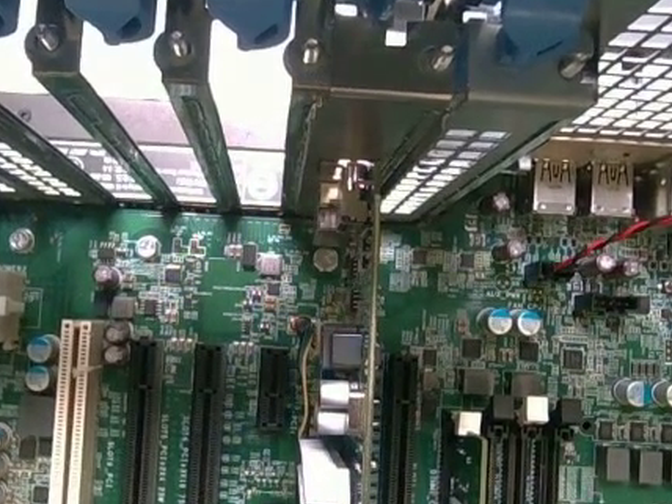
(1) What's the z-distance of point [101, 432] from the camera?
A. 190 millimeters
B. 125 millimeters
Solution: A
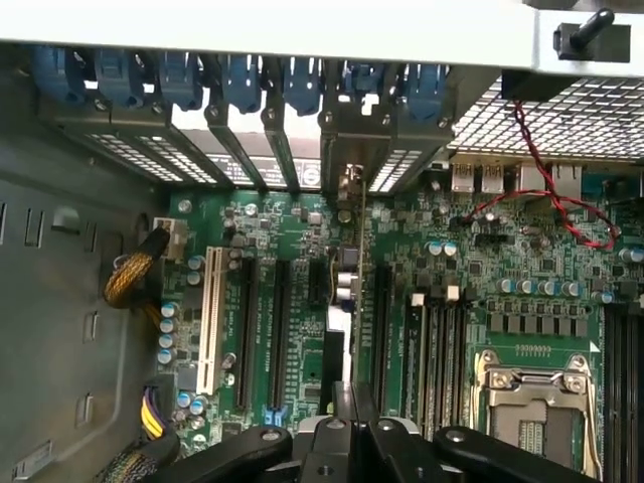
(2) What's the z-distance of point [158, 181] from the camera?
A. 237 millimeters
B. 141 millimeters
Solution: A
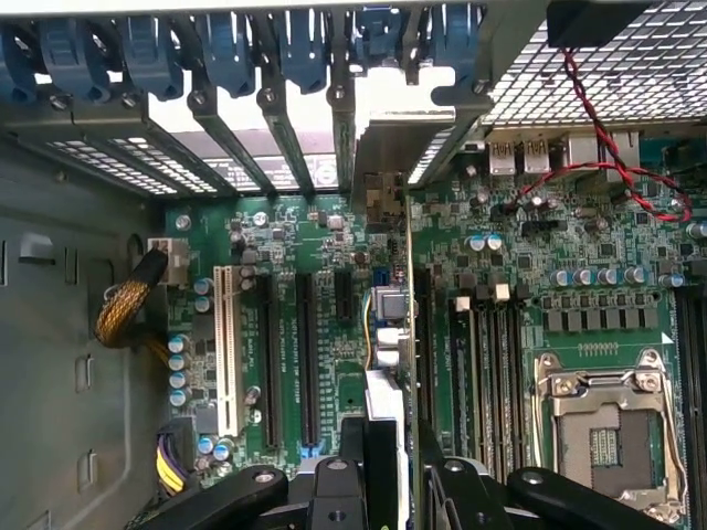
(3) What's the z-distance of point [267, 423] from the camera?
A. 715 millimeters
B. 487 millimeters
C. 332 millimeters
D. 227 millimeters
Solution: D
